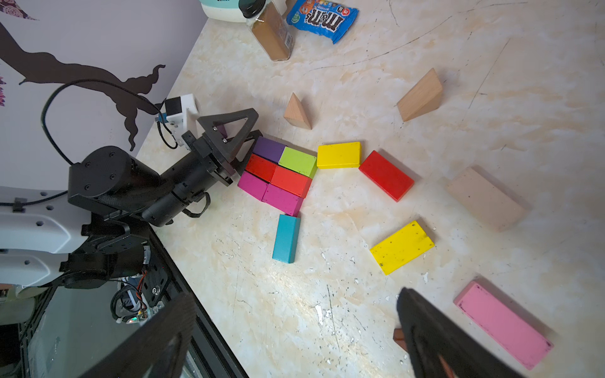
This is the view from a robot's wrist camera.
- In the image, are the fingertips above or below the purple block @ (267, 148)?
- below
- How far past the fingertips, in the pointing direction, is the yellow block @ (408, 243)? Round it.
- 5 inches
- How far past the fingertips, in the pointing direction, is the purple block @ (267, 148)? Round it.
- 11 inches
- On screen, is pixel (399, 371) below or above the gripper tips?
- below
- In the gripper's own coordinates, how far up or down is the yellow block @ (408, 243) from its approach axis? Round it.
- 3 inches down
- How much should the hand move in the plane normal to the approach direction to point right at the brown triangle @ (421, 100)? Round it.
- 6 inches to the right, 2 inches up
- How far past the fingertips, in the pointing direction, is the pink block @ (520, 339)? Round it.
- 2 inches
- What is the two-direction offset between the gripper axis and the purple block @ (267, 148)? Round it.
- 2 inches to the left, 1 inch down
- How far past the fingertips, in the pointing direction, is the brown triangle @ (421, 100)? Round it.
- 8 inches
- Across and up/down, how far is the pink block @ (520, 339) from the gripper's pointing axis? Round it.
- 8 inches to the right, 4 inches down
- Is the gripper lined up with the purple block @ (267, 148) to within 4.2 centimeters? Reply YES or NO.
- NO
